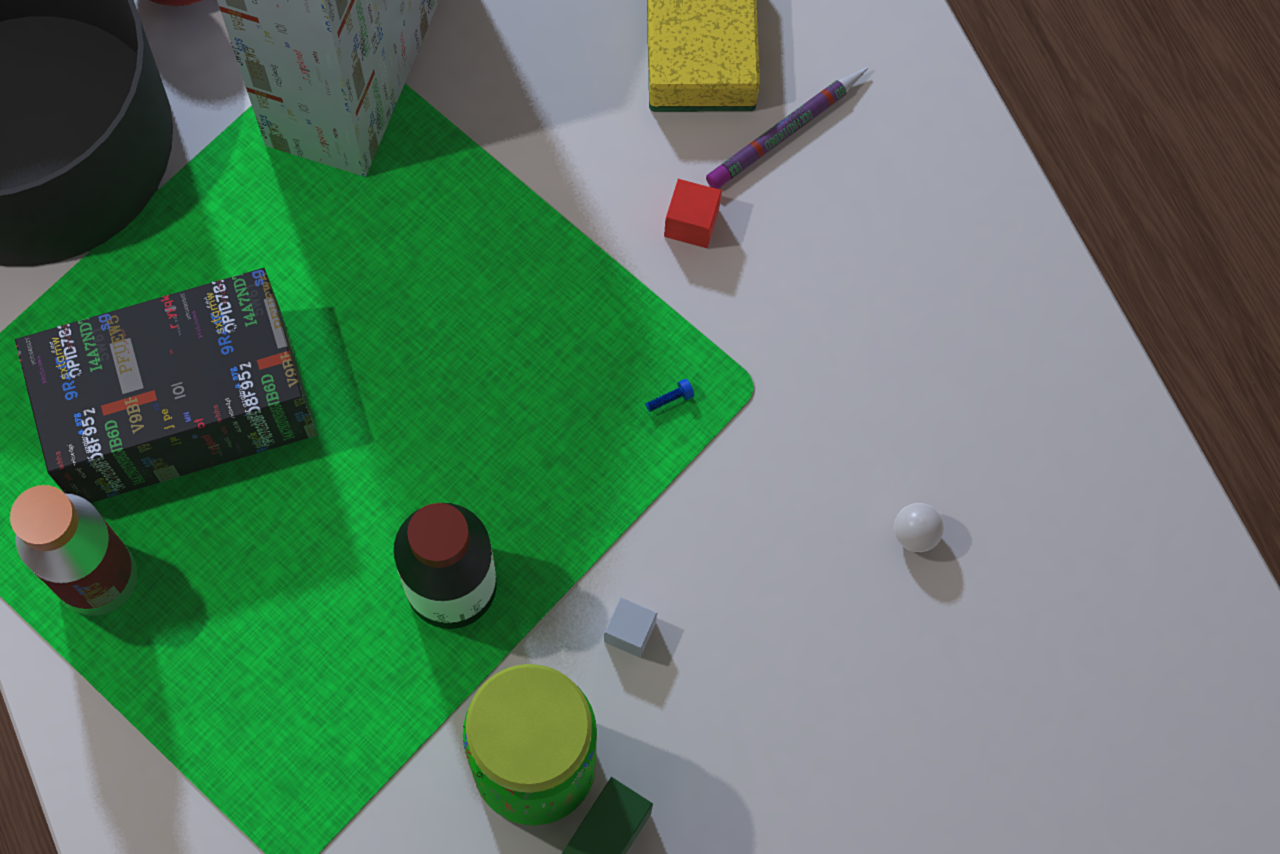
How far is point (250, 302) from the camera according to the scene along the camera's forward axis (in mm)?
1071

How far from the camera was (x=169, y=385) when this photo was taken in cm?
105.5

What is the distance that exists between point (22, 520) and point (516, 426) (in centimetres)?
27.8

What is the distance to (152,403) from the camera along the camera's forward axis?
3.448 ft

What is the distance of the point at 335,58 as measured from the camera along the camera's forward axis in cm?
103.7

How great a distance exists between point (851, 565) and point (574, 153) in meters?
0.29

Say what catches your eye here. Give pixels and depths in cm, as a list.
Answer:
- pen (781, 130): 117.4 cm
- bolt (672, 395): 111.8 cm

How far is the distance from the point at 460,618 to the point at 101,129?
369mm

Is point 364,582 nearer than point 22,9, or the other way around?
point 364,582

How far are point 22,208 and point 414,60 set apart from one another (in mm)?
254

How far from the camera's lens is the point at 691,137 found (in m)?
1.18

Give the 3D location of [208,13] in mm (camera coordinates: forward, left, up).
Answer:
(1202, 260, 249)

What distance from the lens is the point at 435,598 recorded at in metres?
1.02

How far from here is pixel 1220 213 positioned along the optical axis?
7.295ft

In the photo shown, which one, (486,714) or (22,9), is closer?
(486,714)

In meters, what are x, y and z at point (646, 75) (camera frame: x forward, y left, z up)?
(1.196, -0.004, 0.211)

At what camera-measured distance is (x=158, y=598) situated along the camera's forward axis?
1.08 m
